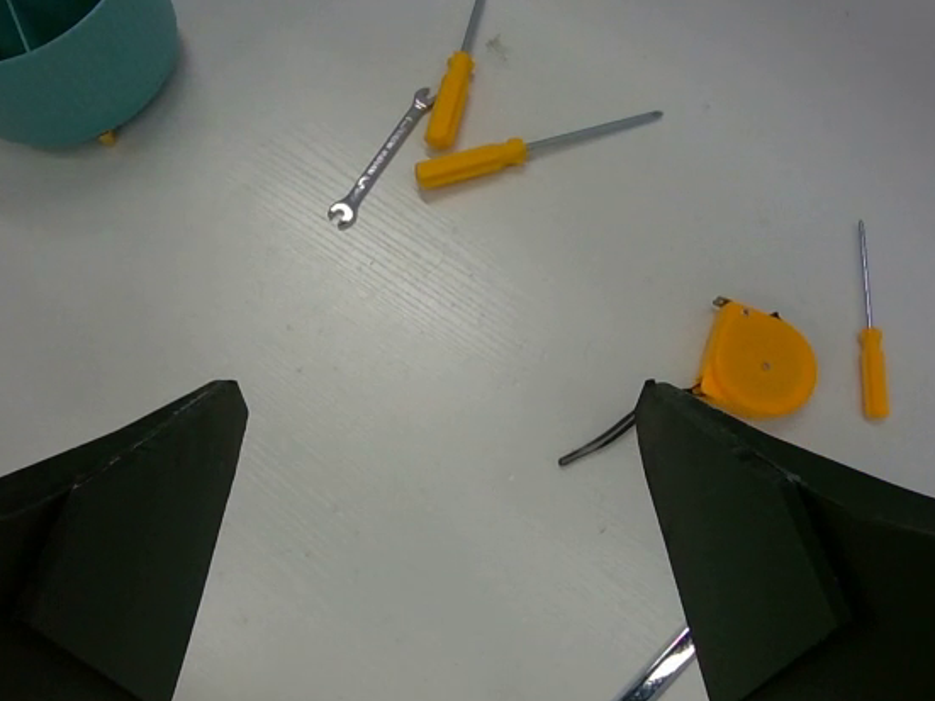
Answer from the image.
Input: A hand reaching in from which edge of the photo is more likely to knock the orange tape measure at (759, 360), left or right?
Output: Right
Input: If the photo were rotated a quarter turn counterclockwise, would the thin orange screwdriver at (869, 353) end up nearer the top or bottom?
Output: Top
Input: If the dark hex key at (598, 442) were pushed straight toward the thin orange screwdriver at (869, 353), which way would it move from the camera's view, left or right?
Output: Right
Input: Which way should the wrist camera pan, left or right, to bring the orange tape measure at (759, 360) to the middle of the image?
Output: Right
